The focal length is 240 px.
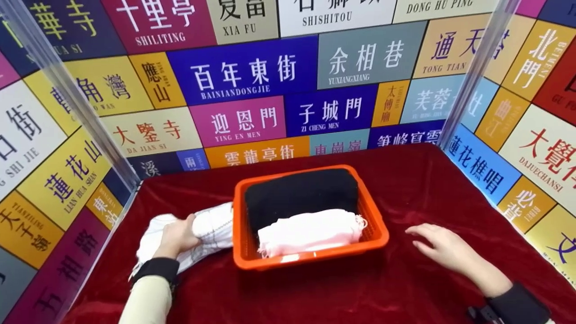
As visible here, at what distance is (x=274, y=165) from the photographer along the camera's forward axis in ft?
2.96

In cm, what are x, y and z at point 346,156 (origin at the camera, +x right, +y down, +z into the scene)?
(24.3, -3.6, 90.4)

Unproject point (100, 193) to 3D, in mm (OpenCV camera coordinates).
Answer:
(-588, 91, 766)

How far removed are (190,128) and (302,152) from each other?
41.7 cm

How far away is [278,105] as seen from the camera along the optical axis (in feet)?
2.58

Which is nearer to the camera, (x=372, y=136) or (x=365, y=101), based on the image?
(x=365, y=101)

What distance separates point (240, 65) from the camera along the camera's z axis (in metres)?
0.68

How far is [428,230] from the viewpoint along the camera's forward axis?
47.0cm

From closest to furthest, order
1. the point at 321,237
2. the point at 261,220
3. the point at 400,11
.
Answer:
the point at 321,237, the point at 261,220, the point at 400,11

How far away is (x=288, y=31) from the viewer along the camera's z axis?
62.8cm

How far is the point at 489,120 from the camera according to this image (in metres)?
0.74

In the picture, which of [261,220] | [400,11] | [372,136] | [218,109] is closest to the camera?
[261,220]

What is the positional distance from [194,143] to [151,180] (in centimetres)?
21.9

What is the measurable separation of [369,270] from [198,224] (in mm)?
434

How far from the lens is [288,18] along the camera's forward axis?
23.86 inches

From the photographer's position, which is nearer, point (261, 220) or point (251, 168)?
point (261, 220)

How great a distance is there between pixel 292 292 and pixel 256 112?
0.55 m

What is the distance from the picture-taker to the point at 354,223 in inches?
20.91

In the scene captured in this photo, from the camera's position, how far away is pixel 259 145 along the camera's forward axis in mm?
887

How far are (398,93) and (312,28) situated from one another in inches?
14.71

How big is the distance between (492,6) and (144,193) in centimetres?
119.4

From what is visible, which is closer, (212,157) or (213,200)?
(213,200)

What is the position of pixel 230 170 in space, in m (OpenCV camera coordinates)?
(-0.198, 0.018, 0.901)
